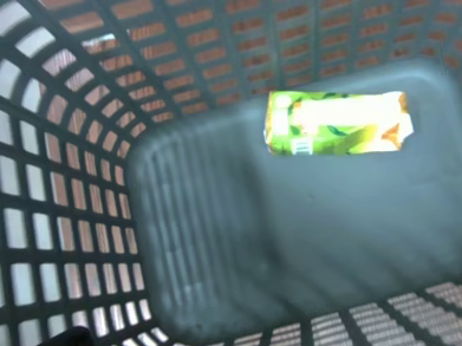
Check whether the yellow-green packet measures more than 7.6 centimetres from side to side. Return a boolean. False
Given the basket and the yellow-green packet, return the one farther from the camera. The yellow-green packet
From the image, estimate how long the yellow-green packet really is. Use centimetres. Roughly 13.8 centimetres
